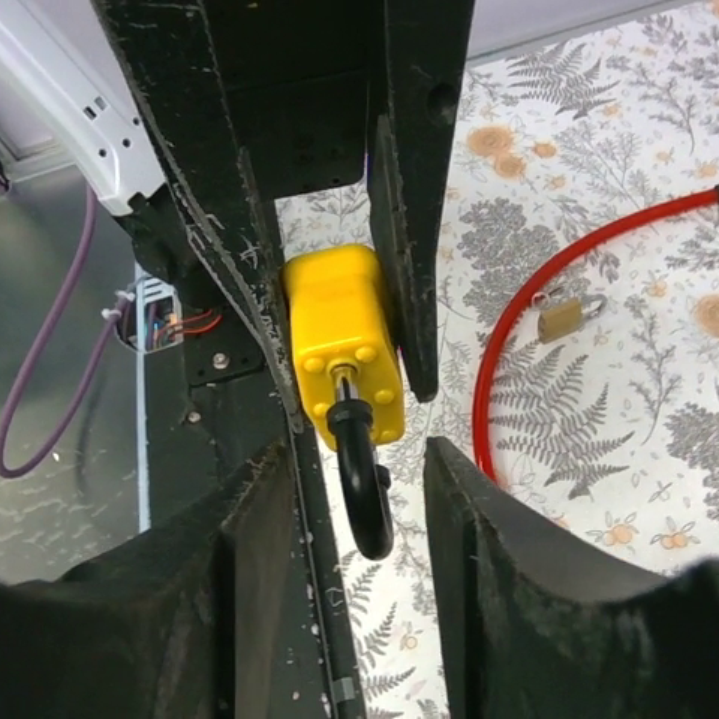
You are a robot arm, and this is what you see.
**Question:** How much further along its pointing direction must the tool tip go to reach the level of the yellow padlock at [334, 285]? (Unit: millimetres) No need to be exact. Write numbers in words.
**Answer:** Forty millimetres.

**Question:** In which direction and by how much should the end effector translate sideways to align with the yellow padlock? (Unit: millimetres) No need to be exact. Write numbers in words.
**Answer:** Left by six millimetres.

